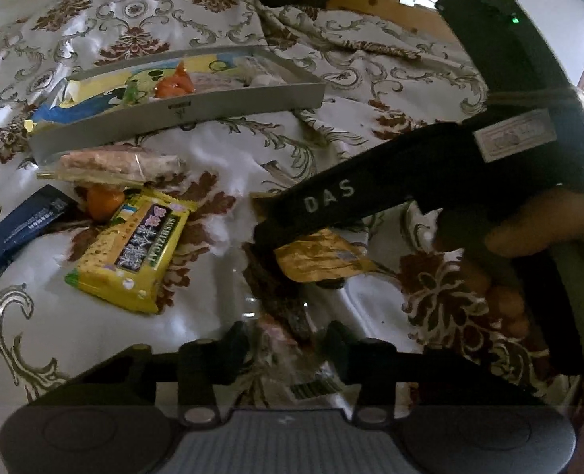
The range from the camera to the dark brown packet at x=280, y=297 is 16.7 cm.
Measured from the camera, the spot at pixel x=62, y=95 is 31.7 cm away.
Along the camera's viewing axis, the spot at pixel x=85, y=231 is 16.7 cm out.
